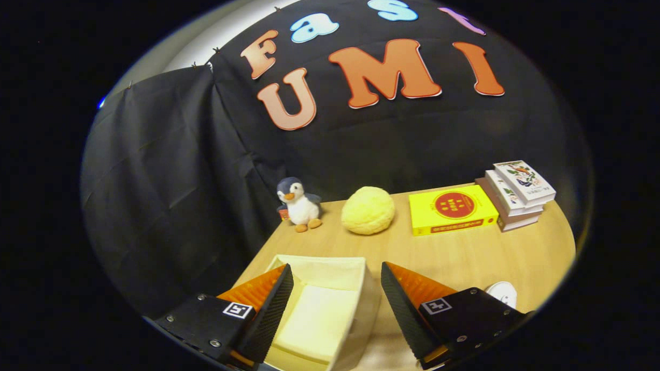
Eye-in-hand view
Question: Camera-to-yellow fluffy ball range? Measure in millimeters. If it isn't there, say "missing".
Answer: The yellow fluffy ball sits about 462 millimetres away.

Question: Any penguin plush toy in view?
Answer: Yes.

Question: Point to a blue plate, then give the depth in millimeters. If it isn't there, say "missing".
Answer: missing

